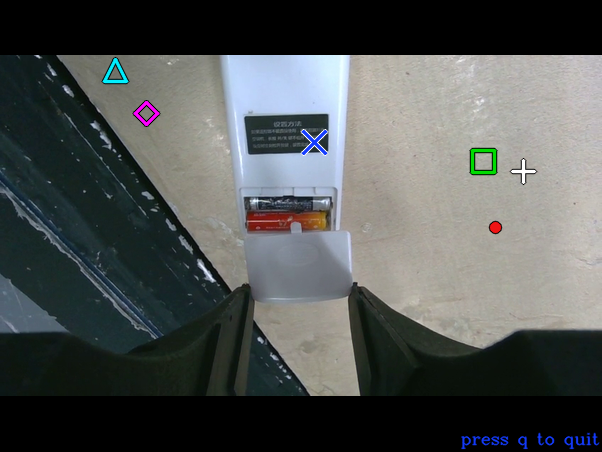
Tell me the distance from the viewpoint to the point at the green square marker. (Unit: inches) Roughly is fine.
6 inches
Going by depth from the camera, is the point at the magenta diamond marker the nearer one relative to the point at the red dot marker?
yes
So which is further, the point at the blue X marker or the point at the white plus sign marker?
the point at the white plus sign marker
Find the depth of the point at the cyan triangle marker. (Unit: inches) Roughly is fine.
5 inches
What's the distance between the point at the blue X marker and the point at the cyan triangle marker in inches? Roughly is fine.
4 inches
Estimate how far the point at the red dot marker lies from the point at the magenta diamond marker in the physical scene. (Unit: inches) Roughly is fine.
8 inches
